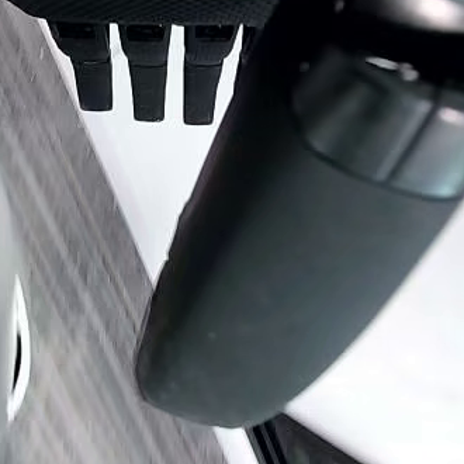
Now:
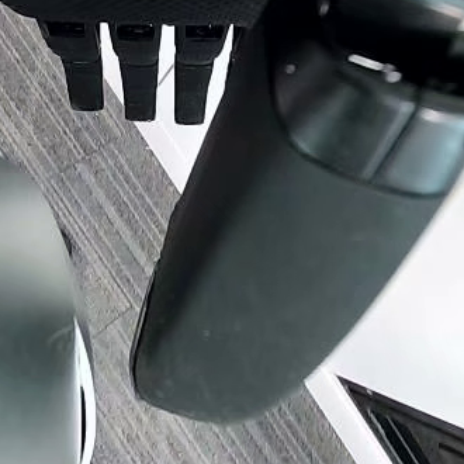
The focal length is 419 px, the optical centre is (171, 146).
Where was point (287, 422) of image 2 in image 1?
hidden
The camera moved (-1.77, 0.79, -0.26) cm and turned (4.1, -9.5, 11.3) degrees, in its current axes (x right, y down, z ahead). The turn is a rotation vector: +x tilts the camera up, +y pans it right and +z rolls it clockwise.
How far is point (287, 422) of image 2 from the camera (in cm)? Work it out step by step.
In image 1: hidden, so can't triangulate
Depth by eye ≈ 61.9 cm
